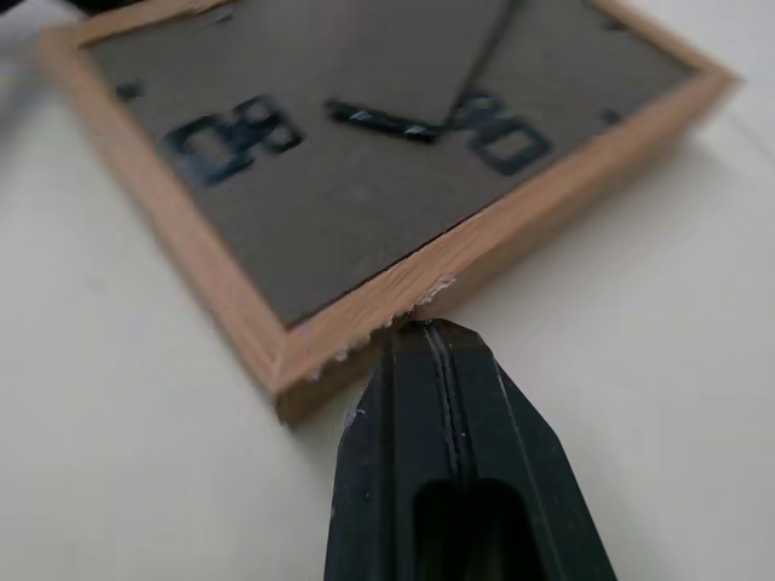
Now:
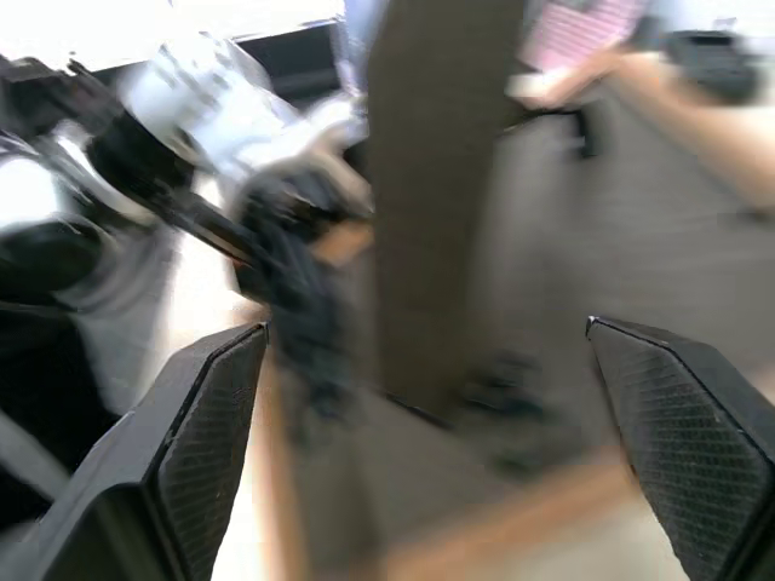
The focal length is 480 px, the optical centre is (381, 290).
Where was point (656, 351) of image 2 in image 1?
on the gripper
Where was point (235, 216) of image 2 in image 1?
out of view
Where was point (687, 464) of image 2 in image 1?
on the gripper
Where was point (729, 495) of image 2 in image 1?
on the gripper
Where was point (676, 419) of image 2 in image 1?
on the gripper
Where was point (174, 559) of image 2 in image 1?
on the gripper
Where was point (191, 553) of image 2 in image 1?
on the gripper
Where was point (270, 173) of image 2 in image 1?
out of view
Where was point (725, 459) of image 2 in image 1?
on the gripper
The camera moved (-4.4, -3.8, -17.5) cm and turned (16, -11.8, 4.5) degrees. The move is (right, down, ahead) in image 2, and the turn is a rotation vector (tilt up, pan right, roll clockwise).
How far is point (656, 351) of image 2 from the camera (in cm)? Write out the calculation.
In image 1: it moves with the camera, so can't triangulate
Estimated depth ≈ 7.9 cm
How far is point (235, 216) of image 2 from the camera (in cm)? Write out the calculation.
In image 1: out of view, so can't triangulate
Estimated depth ≈ 19.8 cm
